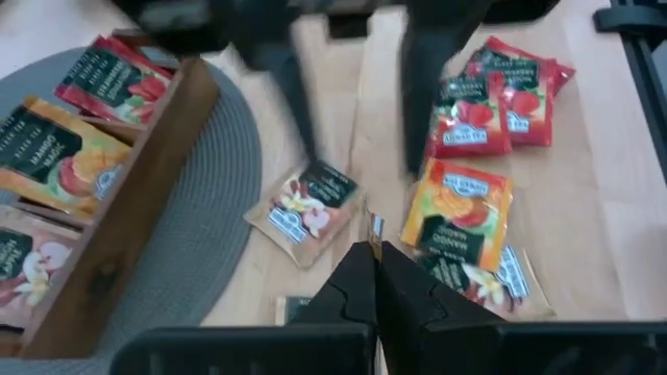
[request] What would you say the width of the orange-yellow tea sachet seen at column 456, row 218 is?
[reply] 65 mm
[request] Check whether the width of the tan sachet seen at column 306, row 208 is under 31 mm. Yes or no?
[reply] no
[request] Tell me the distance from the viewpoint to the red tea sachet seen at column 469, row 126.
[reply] 264 mm
